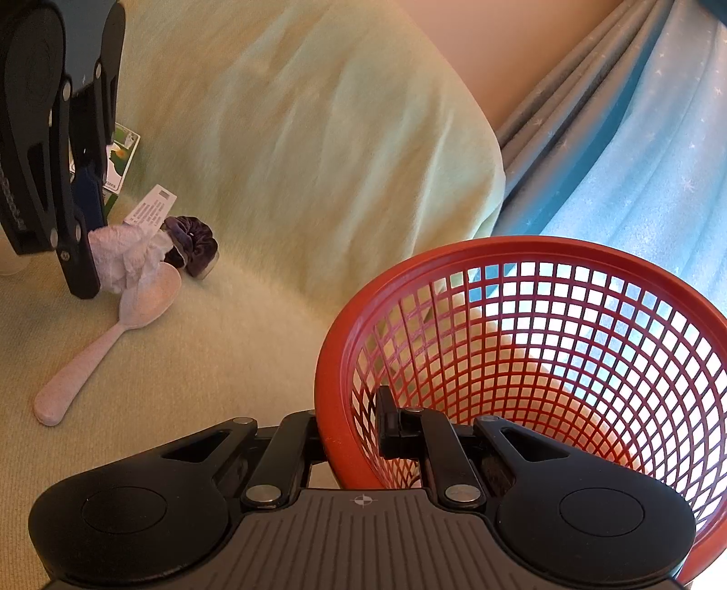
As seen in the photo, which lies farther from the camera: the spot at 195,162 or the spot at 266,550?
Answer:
Of the spot at 195,162 and the spot at 266,550, the more distant from the viewpoint is the spot at 195,162.
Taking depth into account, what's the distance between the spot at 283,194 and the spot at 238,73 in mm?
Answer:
The estimated distance from the spot at 238,73 to the spot at 283,194 is 162 millimeters.
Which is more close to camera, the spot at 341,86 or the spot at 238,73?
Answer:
Of the spot at 341,86 and the spot at 238,73, the lower depth value goes to the spot at 238,73.
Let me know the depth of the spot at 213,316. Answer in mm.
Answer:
Seen from the camera, the spot at 213,316 lies at a depth of 251 millimeters.
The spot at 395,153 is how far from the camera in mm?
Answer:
The distance from the camera to the spot at 395,153 is 411 millimeters.
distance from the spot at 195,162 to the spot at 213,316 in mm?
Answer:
As the crow flies, the spot at 195,162 to the spot at 213,316 is 188 millimeters.
